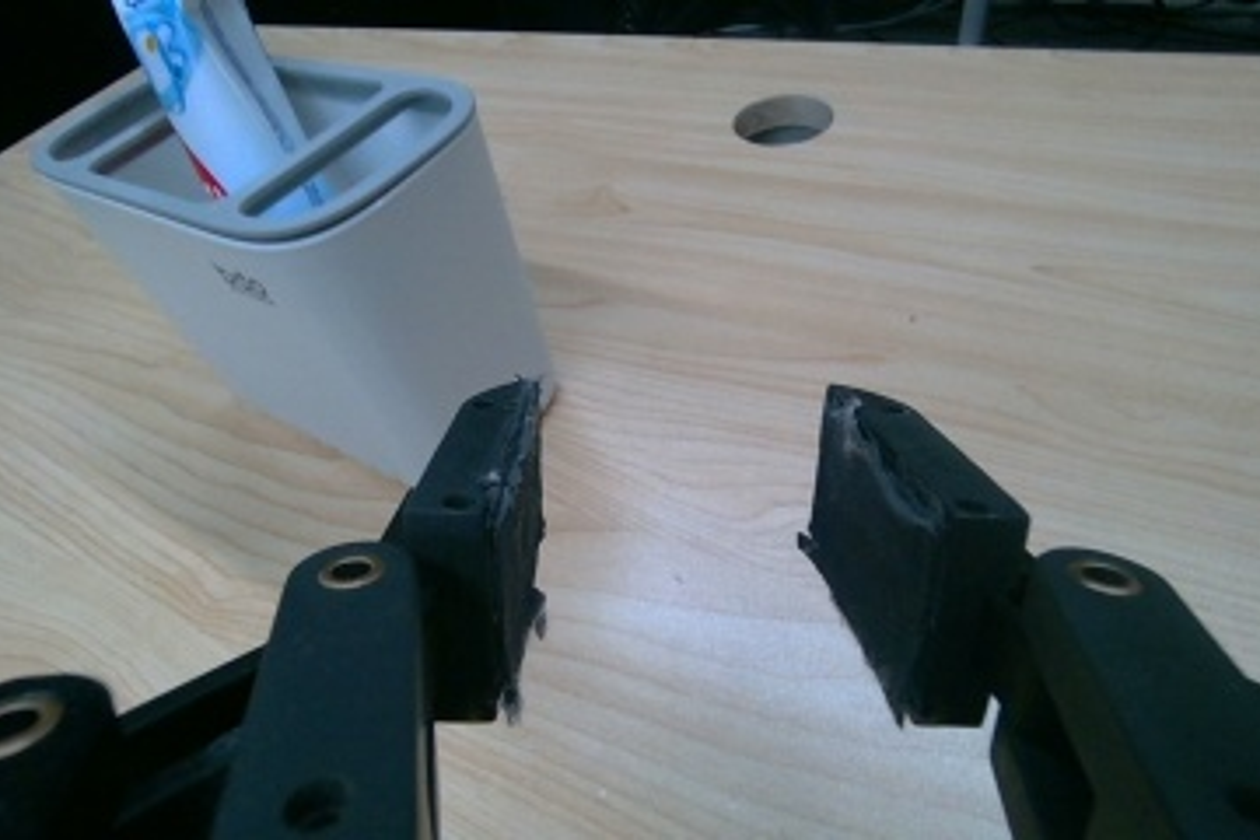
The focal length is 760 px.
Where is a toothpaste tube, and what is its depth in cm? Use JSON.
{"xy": [194, 36], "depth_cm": 20.9}
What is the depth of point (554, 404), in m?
0.28
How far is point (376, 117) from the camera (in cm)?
21.5
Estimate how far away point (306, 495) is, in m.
0.28
